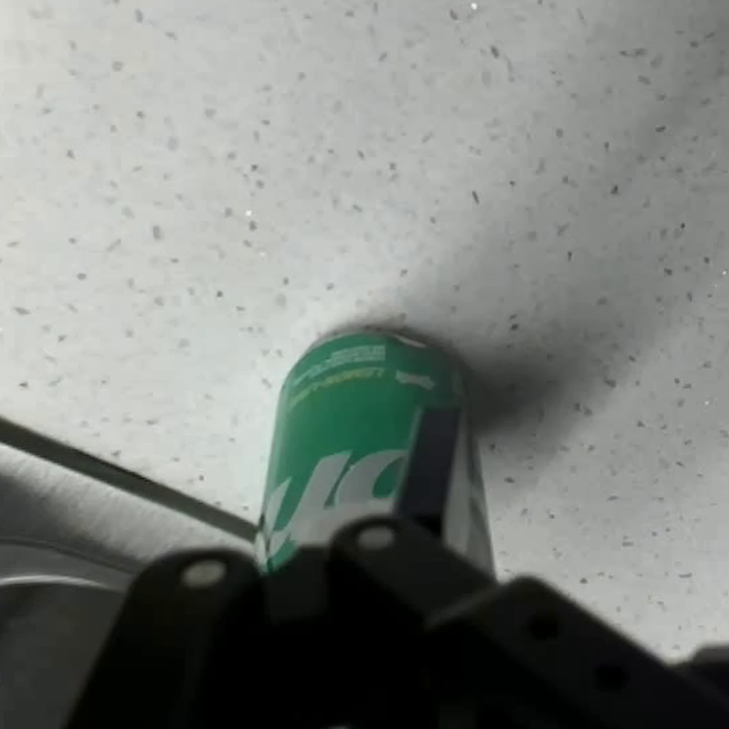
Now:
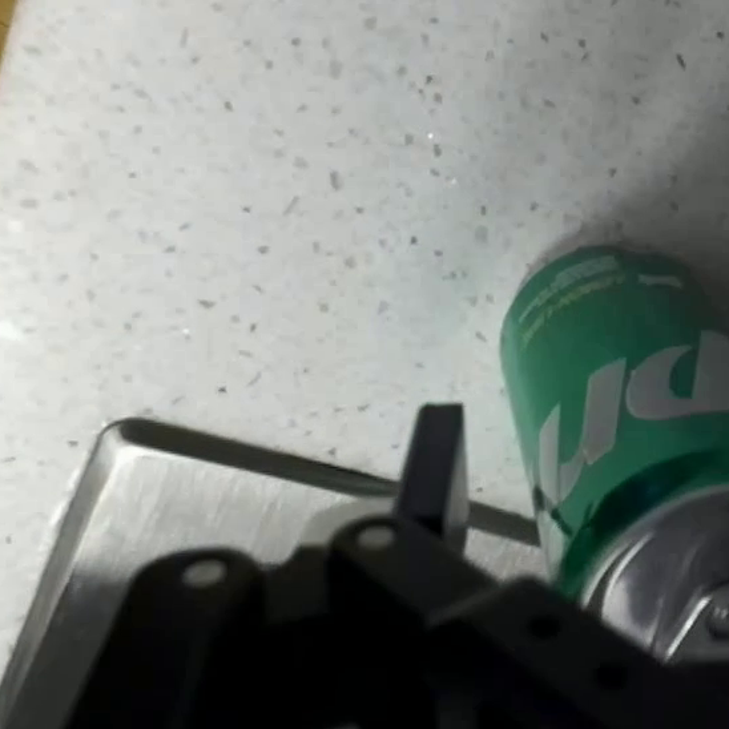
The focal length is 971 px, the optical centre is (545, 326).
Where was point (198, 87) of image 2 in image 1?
[46, 133]
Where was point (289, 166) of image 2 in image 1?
[117, 213]
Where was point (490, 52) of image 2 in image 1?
[311, 157]
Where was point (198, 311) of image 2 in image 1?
[13, 316]
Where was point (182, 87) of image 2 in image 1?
[31, 130]
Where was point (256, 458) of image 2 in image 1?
[45, 446]
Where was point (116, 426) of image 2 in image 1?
out of view
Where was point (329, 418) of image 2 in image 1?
[118, 425]
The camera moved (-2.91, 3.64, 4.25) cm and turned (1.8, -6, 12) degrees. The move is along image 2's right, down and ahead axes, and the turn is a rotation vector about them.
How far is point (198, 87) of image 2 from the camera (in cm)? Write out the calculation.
In image 1: (46, 133)
Lens distortion: small
Corrected for the turn = (46, 133) rotated by (-1.8, 6, -12) degrees = (145, 265)
Shift in y = 265 − 87 = 178 px
Pixels from centre = 265 − 326 = -61 px
Depth = (focal length × move down − pixels from centre × move ahead) / shift = (971 × 3.64 − (-61) × 4.25) / 178 = (3534.44 − (-259.25)) / 178 = 3793.69 / 178 = 21.3 cm
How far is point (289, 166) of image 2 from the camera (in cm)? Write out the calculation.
In image 1: (117, 213)
Lens distortion: small
Corrected for the turn = (117, 213) rotated by (-1.8, 6, -12) degrees = (223, 325)
Shift in y = 325 − 166 = 159 px
Pixels from centre = 325 − 326 = -1 px
Depth = (focal length × move down − pixels from centre × move ahead) / shift = (971 × 3.64 − (-1) × 4.25) / 159 = (3534.44 − (-4.25)) / 159 = 3538.69 / 159 = 22.3 cm
